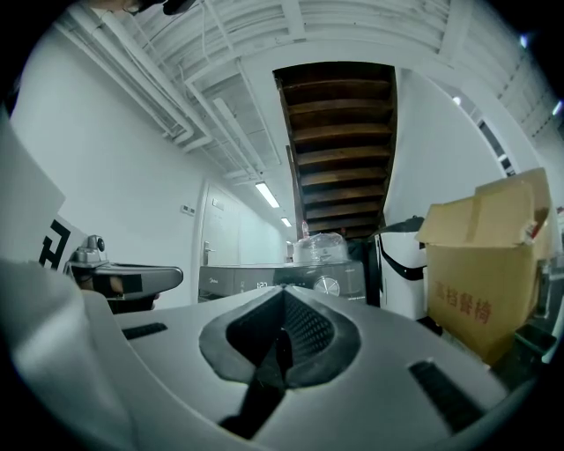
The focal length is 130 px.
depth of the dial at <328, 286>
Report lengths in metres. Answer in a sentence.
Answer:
The z-distance from the camera to the dial at <328, 286> is 0.30 m.
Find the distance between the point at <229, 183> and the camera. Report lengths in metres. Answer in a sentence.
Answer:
From the lens, the point at <229, 183> is about 2.36 m away.
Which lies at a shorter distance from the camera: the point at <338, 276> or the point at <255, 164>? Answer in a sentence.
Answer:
Of the point at <338, 276> and the point at <255, 164>, the shallower in depth is the point at <338, 276>.
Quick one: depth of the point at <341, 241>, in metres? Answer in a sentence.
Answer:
The camera sees the point at <341, 241> at a depth of 1.17 m.
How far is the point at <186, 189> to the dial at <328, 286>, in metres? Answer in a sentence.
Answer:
The direct distance between the point at <186, 189> and the dial at <328, 286> works out to 1.83 m.
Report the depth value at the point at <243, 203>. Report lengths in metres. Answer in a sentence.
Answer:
The point at <243, 203> has a depth from the camera of 2.82 m.
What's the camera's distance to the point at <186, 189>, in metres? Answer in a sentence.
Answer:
The picture puts the point at <186, 189> at a depth of 1.43 m.
